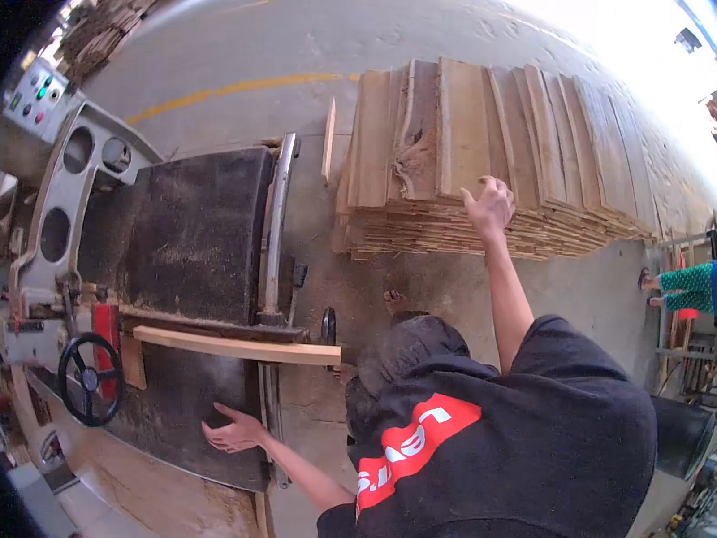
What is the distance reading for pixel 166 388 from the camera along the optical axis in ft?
1.693

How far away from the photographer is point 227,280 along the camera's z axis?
57.2cm

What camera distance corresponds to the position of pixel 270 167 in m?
0.669

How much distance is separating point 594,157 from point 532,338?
64.6cm

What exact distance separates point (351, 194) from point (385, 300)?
77.6 centimetres

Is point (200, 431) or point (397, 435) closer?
point (397, 435)

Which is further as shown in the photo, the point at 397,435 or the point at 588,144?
the point at 588,144

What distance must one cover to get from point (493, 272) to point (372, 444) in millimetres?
344

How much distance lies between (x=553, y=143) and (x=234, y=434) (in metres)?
1.079

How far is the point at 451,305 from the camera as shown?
1.390 metres

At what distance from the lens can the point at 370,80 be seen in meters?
0.740

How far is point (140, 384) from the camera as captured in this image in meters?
0.523

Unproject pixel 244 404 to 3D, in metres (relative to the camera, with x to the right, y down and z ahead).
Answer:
(-0.266, 0.302, 0.533)

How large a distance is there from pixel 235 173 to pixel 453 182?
1.755 ft

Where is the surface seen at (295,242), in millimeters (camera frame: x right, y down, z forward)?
(-341, -147, 1474)

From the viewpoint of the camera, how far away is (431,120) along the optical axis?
0.650m

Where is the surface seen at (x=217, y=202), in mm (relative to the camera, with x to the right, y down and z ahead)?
(-345, -164, 596)

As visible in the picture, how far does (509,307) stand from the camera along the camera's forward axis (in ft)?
1.355

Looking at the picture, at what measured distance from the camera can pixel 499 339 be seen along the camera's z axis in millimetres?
410

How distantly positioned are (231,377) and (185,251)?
0.316 meters
